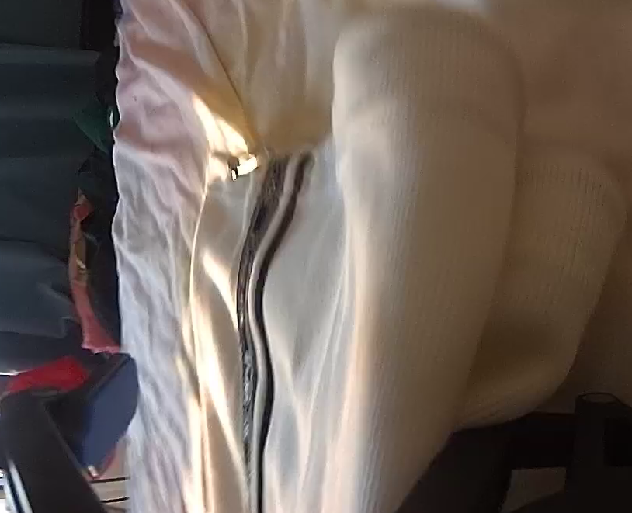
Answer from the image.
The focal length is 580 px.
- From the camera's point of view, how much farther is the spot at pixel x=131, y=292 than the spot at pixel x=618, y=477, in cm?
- Just about 49.5 cm.
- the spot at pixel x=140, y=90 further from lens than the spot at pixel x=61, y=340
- no
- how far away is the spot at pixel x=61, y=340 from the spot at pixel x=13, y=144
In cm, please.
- approx 58.1 cm
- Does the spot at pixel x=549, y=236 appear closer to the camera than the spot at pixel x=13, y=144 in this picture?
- yes
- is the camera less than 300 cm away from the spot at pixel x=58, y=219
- yes
